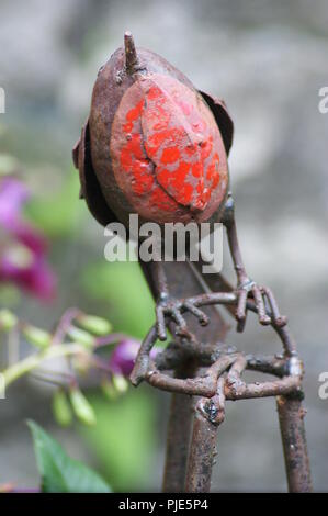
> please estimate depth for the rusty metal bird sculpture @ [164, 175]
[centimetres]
about 51.6 cm
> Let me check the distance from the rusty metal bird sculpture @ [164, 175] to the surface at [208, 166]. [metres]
about 0.024 m
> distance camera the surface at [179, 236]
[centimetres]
about 54.4 cm
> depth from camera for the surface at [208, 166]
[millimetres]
about 523 mm
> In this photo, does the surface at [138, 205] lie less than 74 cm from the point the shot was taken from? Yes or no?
yes
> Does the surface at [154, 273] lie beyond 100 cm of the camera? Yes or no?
no
